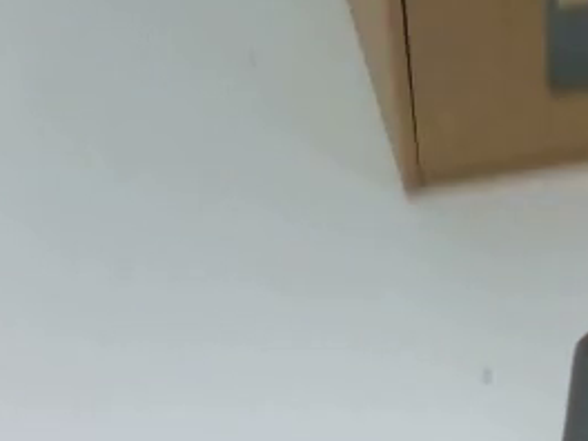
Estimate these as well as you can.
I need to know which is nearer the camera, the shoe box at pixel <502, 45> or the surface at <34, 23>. The shoe box at pixel <502, 45>
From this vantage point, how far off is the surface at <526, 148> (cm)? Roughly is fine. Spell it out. Forty-five centimetres
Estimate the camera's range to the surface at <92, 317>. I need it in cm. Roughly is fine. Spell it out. Forty-three centimetres
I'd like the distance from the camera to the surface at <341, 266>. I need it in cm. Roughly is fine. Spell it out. Forty-three centimetres
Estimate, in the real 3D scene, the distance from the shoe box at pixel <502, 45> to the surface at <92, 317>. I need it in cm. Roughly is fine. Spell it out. Fifteen centimetres
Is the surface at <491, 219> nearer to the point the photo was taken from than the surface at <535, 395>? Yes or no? No
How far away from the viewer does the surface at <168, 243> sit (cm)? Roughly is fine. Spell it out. Forty-five centimetres
